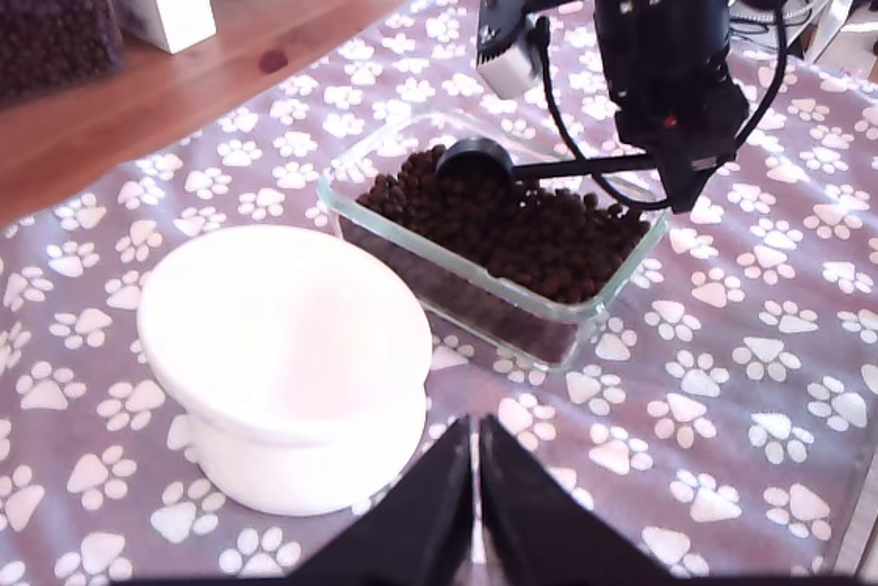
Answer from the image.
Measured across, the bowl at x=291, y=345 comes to 12 cm.
